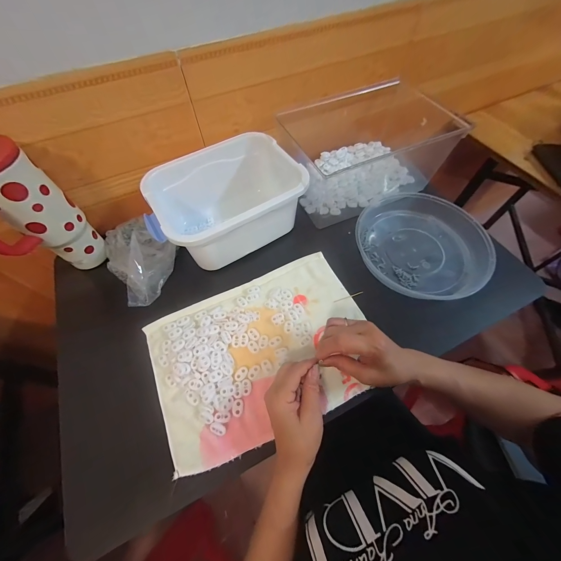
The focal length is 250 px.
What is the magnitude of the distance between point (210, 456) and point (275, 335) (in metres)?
0.181

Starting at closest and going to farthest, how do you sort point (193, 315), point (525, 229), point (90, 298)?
point (193, 315) < point (90, 298) < point (525, 229)

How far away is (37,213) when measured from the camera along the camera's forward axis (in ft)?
1.179

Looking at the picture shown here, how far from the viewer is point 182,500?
0.854 m

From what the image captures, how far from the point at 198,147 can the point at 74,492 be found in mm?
561

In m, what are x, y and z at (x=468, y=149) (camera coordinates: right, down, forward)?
(0.817, -0.570, 1.083)

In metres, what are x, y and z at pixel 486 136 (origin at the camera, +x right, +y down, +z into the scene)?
(0.577, -0.404, 0.697)

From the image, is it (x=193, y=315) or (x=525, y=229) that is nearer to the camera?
(x=193, y=315)

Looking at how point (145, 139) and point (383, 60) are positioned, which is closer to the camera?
point (145, 139)

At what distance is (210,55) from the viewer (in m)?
0.382

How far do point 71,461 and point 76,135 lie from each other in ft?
1.545

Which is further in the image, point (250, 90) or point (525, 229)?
point (525, 229)

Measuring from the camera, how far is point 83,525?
32.0cm

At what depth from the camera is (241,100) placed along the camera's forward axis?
450mm

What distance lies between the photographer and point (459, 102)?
0.868m

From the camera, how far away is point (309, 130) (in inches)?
21.35

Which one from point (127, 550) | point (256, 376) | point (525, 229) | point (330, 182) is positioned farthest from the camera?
point (525, 229)

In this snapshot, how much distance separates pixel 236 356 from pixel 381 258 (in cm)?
31.7

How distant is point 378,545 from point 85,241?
581mm

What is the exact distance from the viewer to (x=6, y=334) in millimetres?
645

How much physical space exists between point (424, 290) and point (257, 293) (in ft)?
0.949

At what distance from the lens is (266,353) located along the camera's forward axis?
386mm

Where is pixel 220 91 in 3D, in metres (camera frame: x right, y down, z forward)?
(-0.103, -0.323, 0.425)
